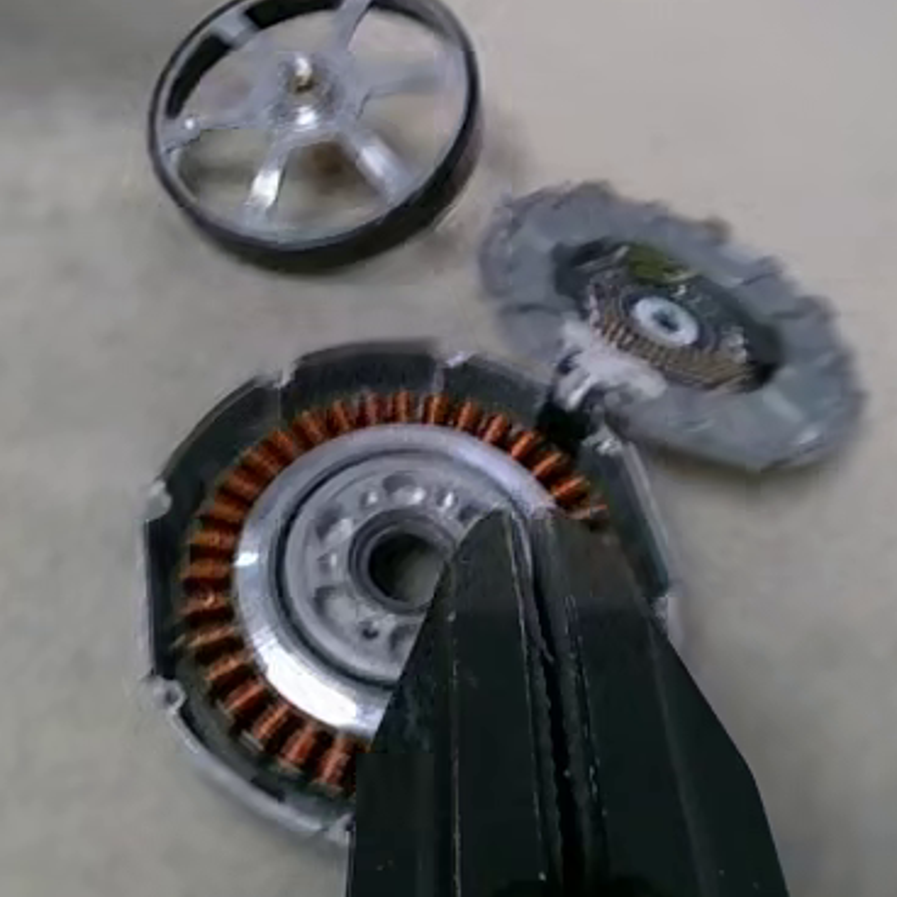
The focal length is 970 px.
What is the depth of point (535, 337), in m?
0.17
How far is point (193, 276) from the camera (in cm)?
19.1
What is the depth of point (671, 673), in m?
0.07
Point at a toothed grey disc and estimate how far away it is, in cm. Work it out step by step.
Location: (756, 391)
Edges: (497, 218), (845, 439)
Size in pixels = sqrt((845 - 497)^2 + (439 - 218)^2) = 412 px
Physical size ≈ 7.7 cm
Depth = focal length * physical size / size in pixels = 970 * 7.7 / 412 = 18.1 cm
